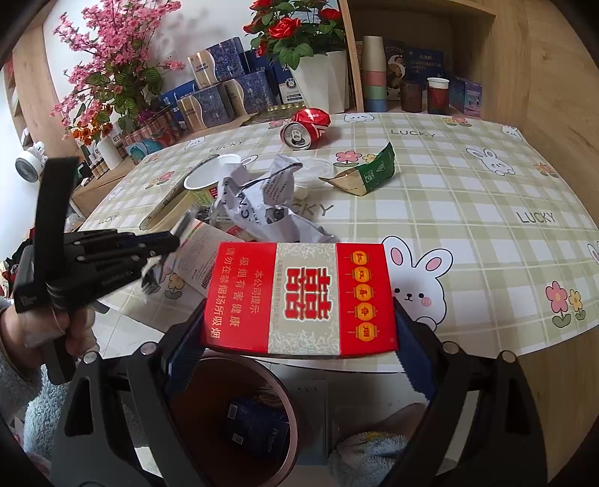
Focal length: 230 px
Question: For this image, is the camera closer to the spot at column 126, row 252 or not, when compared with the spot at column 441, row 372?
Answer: Nope

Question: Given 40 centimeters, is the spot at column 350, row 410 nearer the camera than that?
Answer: Nope

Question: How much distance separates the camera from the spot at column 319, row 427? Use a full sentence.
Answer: The camera sees the spot at column 319, row 427 at a depth of 41.7 centimeters.

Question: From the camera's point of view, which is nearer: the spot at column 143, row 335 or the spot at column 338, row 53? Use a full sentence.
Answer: Checking the spot at column 143, row 335 against the spot at column 338, row 53, the one with less depth is the spot at column 338, row 53.

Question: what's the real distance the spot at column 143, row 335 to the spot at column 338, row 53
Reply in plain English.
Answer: Straight-line distance, the spot at column 143, row 335 to the spot at column 338, row 53: 118.4 centimeters.

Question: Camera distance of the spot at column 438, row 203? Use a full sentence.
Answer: The spot at column 438, row 203 lies at roughly 23.8 centimeters from the camera.

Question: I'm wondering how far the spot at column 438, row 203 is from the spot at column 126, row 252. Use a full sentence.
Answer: As the crow flies, the spot at column 126, row 252 to the spot at column 438, row 203 is 32.7 centimeters.

